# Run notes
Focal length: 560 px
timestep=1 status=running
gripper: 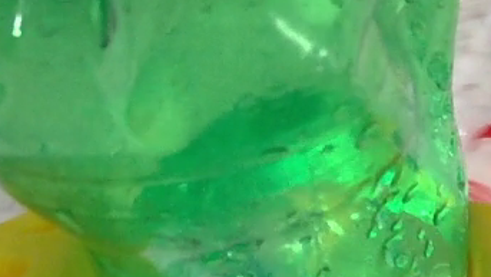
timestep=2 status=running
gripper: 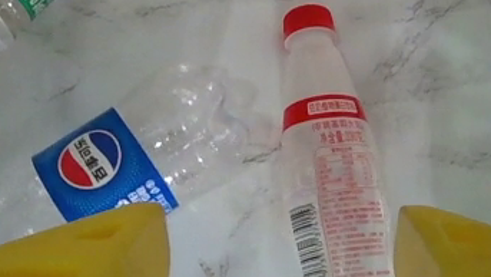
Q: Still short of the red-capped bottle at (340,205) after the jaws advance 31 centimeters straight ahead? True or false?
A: False
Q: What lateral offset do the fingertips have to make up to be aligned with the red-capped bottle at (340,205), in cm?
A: 3 to the right
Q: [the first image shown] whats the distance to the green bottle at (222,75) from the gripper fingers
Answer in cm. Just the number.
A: 4
